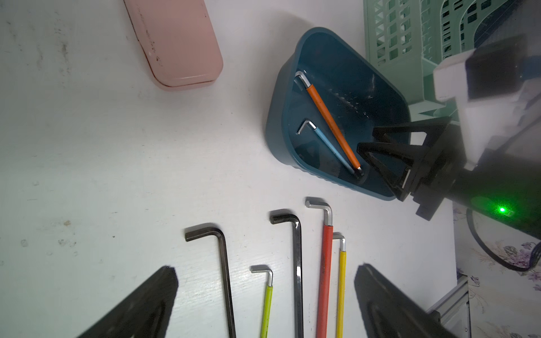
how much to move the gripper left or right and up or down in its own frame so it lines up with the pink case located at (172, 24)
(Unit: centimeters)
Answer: Left: 9 cm, up: 12 cm.
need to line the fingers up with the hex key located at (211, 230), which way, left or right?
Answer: Left.
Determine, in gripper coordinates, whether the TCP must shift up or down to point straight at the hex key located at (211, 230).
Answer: Down.
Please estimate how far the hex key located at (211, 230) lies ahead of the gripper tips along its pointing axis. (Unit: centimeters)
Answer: 10 cm.
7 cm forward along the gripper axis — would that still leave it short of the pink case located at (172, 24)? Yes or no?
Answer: Yes.
